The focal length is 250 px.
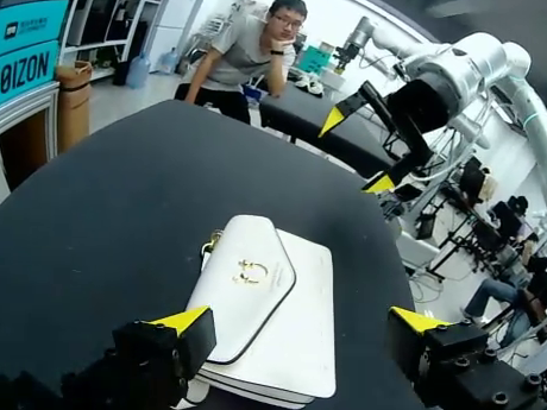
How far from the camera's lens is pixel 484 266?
2.97 meters

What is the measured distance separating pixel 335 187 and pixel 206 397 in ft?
1.80

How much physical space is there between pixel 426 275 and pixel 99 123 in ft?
11.44

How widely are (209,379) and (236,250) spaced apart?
132 millimetres

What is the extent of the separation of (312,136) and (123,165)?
0.88m

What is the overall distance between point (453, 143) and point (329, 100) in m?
1.12

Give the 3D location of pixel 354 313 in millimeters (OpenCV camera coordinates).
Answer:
(114, 153, 320)

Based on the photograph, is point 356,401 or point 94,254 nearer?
point 356,401

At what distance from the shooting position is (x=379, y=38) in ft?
3.27

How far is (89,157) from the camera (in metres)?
0.35

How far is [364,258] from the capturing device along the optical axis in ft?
1.42

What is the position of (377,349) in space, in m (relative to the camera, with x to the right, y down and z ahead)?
(0.138, 0.196, 0.278)

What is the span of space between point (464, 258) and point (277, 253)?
3747 millimetres

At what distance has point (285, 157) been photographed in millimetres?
645

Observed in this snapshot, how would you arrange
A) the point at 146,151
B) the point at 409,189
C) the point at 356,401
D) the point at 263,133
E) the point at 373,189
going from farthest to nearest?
the point at 409,189 → the point at 263,133 → the point at 146,151 → the point at 373,189 → the point at 356,401

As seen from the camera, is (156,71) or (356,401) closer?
(356,401)

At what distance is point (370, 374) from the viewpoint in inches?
9.58

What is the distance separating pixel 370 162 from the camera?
1121 mm

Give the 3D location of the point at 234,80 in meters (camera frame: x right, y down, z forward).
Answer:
(-0.241, -0.738, 1.351)

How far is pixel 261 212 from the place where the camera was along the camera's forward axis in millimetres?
422

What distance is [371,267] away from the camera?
41.8cm

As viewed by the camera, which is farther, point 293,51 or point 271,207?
point 293,51

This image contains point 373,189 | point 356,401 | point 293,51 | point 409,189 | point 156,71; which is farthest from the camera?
point 156,71
